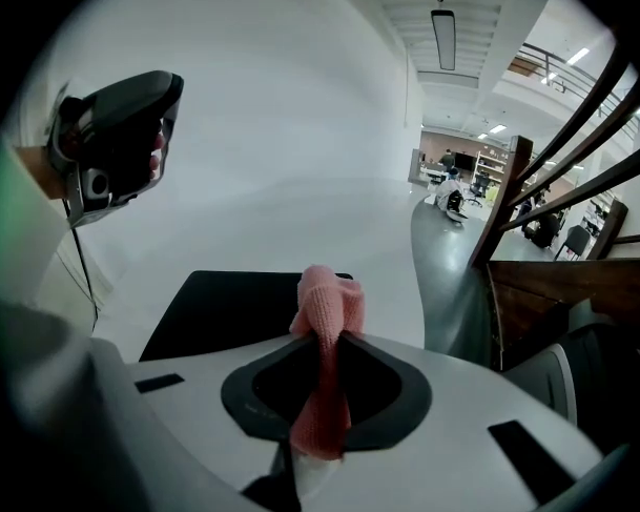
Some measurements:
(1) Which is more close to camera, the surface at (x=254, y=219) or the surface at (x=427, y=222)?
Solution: surface at (x=254, y=219)
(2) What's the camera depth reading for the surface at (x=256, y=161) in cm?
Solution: 52.5
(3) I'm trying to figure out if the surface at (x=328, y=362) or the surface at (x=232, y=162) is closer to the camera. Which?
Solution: surface at (x=328, y=362)
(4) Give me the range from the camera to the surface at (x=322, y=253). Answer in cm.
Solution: 25.6
